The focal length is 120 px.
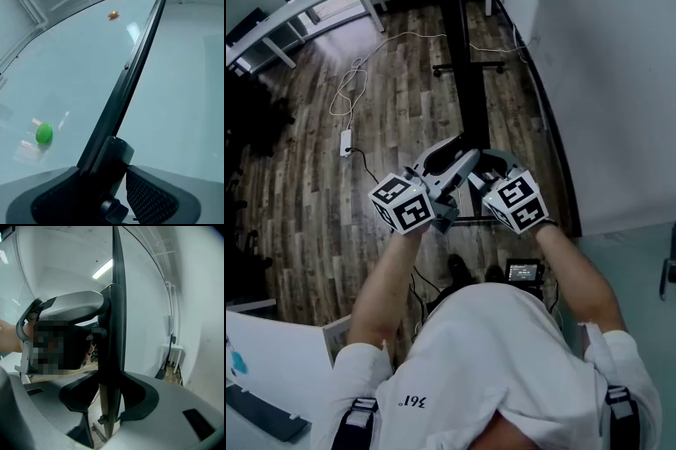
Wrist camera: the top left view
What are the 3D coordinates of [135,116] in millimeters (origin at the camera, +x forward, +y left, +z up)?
(845, -161, -31)

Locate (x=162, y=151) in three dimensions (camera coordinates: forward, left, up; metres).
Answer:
(0.680, -0.287, -0.224)

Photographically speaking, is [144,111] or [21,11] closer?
[144,111]

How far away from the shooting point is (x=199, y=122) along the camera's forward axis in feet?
2.20

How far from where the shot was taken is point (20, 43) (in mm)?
1988

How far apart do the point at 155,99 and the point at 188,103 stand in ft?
0.72

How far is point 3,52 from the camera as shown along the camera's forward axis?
1.77 metres

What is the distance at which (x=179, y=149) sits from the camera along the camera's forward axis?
649 millimetres

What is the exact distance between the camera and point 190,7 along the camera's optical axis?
137.2 cm

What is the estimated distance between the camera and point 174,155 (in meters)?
0.65

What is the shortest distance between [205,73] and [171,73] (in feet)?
0.83

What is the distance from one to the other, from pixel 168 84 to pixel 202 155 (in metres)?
0.52

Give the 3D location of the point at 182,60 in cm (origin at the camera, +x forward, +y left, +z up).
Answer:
(92.5, -58.3, 42.0)

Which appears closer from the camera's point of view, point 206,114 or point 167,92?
point 206,114

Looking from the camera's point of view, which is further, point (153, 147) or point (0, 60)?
point (0, 60)

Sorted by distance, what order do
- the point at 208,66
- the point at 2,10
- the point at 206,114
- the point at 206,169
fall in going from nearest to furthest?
1. the point at 206,169
2. the point at 206,114
3. the point at 208,66
4. the point at 2,10

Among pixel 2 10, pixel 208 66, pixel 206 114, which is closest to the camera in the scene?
pixel 206 114

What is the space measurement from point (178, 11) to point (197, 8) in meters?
0.30

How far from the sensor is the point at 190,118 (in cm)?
70.3

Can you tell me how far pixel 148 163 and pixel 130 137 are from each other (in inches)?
7.47

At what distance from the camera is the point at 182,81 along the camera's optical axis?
2.741ft

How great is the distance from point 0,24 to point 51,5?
1126mm

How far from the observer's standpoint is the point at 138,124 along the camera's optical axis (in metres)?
0.81
